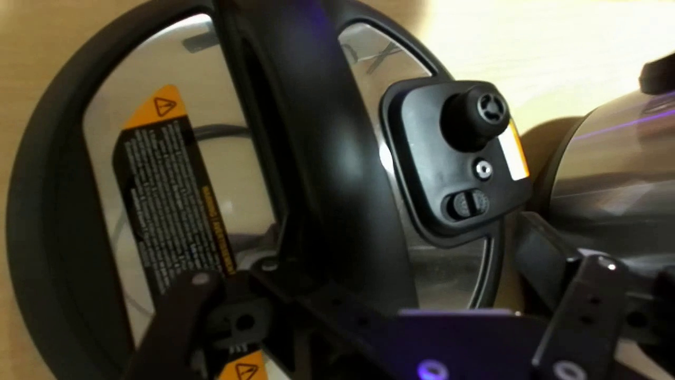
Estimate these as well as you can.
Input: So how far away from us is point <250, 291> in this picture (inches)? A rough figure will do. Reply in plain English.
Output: Point <250, 291> has a depth from the camera of 4 in.
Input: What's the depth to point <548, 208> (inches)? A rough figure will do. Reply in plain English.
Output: Measured from the camera, point <548, 208> is 10 in away.
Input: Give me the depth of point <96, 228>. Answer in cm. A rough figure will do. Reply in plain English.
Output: From the lens, point <96, 228> is about 16 cm away.
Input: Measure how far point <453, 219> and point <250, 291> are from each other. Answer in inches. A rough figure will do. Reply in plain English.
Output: Point <250, 291> lies at a distance from point <453, 219> of about 5 in.
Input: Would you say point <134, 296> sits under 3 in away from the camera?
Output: No.
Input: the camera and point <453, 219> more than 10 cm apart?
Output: Yes.
